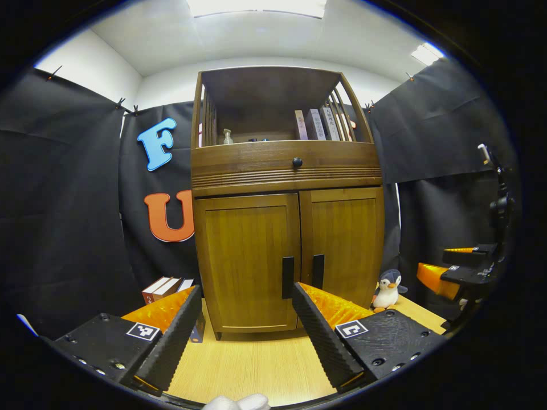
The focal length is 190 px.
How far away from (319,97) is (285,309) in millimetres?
948

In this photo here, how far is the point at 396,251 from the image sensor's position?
3.416ft

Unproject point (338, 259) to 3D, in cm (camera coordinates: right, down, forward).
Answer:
(18.8, 17.3, 47.3)

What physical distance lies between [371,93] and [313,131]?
104.7 centimetres

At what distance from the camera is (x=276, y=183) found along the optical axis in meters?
0.439

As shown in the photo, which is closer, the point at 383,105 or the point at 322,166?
the point at 322,166

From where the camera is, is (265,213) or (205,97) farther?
(205,97)

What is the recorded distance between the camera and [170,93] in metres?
0.891

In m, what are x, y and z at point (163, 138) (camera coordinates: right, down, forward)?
(-0.585, -0.419, 0.799)

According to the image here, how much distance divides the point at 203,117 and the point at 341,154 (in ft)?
1.519

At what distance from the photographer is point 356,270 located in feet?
1.583

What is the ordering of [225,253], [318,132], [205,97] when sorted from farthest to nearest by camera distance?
[318,132] → [205,97] → [225,253]

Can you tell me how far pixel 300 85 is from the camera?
592 millimetres

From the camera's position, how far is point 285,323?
469mm

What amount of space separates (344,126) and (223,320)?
2.928ft

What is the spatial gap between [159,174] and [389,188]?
4.628ft

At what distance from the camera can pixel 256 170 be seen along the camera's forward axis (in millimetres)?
436

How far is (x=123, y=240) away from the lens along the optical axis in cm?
67.6

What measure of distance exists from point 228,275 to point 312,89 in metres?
0.847

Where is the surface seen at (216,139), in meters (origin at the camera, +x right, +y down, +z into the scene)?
(-0.247, -0.336, 0.743)

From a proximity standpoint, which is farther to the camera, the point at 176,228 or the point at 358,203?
the point at 176,228

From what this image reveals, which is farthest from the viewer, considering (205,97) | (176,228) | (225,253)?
(176,228)

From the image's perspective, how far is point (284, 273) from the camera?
0.437 metres
